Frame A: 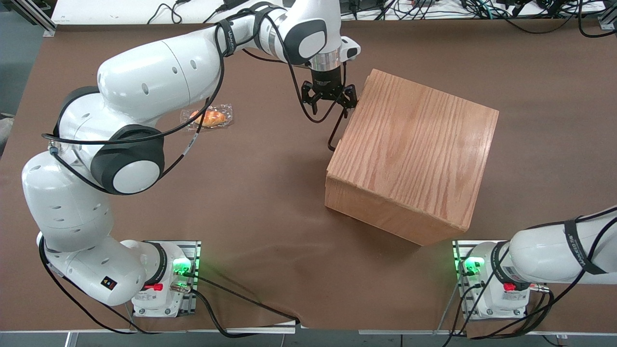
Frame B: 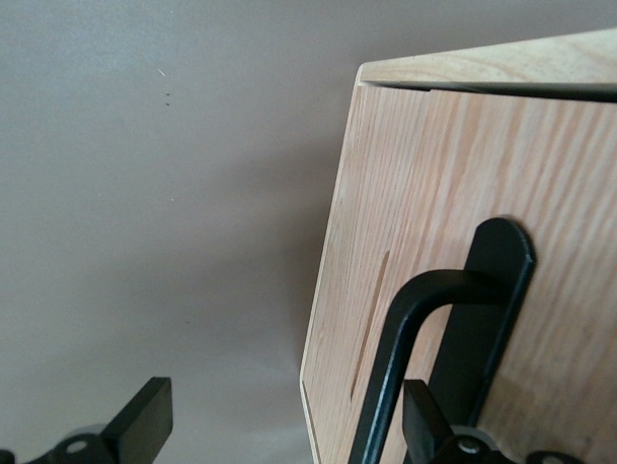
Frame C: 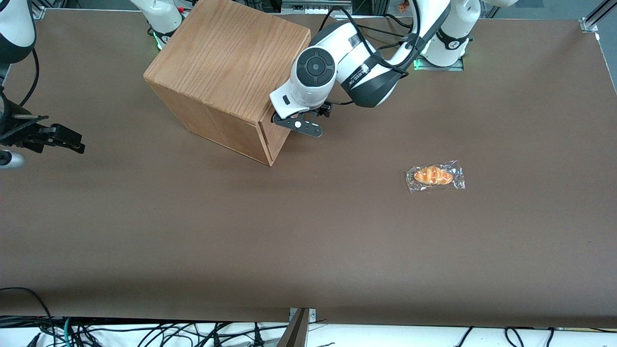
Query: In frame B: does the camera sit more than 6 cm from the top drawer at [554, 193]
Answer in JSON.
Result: {"estimate": true}
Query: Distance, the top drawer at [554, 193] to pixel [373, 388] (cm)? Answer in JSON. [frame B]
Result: {"estimate_cm": 8.7}
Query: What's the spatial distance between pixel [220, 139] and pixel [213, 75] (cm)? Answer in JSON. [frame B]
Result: {"estimate_cm": 5.1}
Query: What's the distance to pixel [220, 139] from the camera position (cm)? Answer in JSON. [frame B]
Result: {"estimate_cm": 33.8}
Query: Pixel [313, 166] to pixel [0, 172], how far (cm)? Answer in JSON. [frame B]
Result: {"estimate_cm": 25.5}
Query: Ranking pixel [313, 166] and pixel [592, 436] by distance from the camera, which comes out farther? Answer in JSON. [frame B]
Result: {"estimate": "pixel [313, 166]"}
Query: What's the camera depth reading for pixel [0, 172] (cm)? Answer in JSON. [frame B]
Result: {"estimate_cm": 31.6}
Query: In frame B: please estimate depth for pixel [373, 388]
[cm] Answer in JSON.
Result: {"estimate_cm": 14.0}
